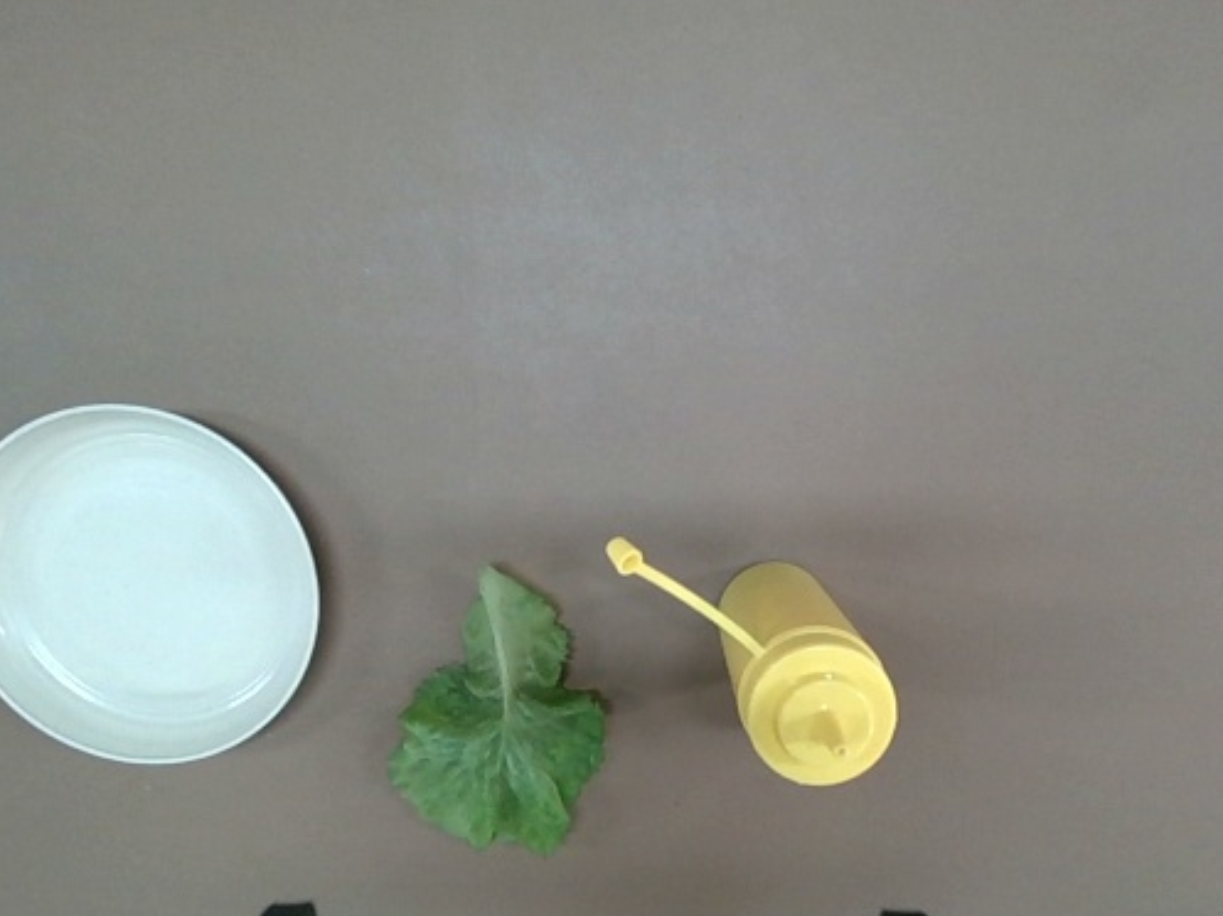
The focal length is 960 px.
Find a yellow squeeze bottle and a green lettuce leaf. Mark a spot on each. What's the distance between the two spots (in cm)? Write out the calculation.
Yellow squeeze bottle: pixel (810, 693), depth: about 37.6 cm
Green lettuce leaf: pixel (505, 732), depth: about 53.6 cm
Offset in the image plane: about 15.3 cm
Depth offset = 53.6 - 37.6 = 16.0 cm
Straight-line distance = sqrt(offset in the image plane^2 + depth offset^2) = sqrt(15.3^2 + 16.0^2) = 22.1 cm
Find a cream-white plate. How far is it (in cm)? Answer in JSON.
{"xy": [131, 584], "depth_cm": 53.0}
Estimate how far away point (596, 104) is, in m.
0.482
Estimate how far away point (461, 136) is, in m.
0.484
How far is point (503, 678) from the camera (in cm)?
52.4
